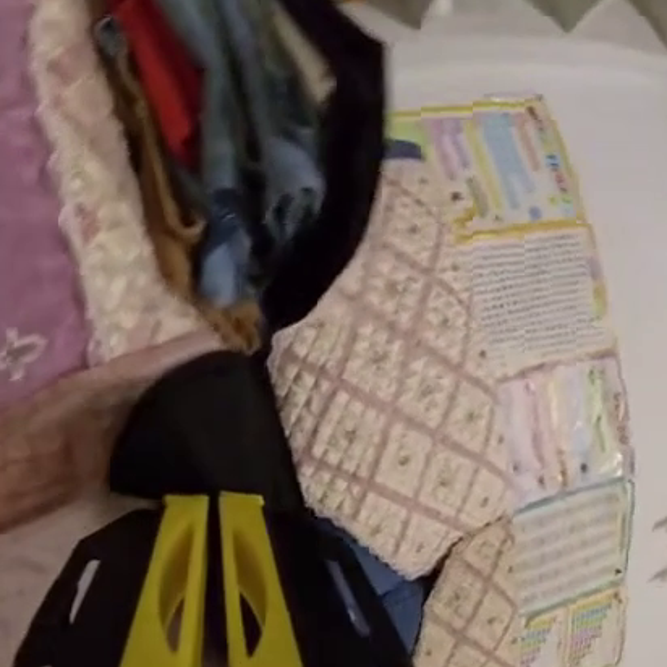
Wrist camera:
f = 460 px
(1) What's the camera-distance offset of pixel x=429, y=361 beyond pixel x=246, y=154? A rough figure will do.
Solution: approximately 0.9 m
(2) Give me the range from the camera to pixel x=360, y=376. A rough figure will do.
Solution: approximately 1.3 m
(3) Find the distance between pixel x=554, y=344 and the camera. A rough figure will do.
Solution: approximately 2.1 m
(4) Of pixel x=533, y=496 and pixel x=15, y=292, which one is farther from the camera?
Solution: pixel x=533, y=496
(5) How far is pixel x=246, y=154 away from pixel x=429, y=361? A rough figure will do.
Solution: approximately 1.0 m
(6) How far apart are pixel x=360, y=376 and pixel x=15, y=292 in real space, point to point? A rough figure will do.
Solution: approximately 1.0 m
